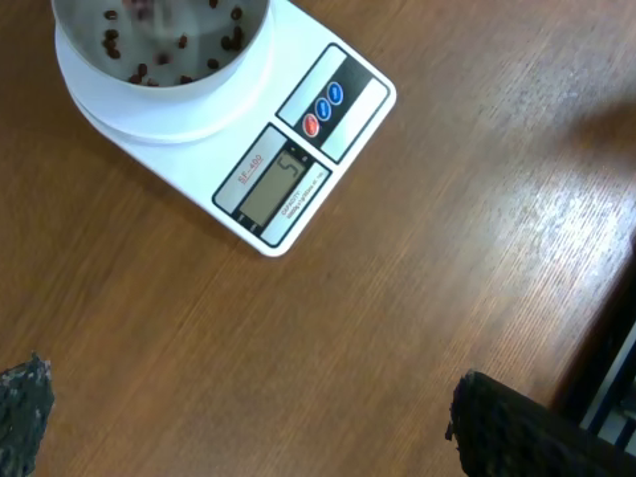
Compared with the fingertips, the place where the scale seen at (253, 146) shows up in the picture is higher.
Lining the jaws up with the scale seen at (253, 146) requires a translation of 0.003 m to the left and 0.000 m up.
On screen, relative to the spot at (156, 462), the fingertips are higher.
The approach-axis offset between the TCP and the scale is 0.218 m.
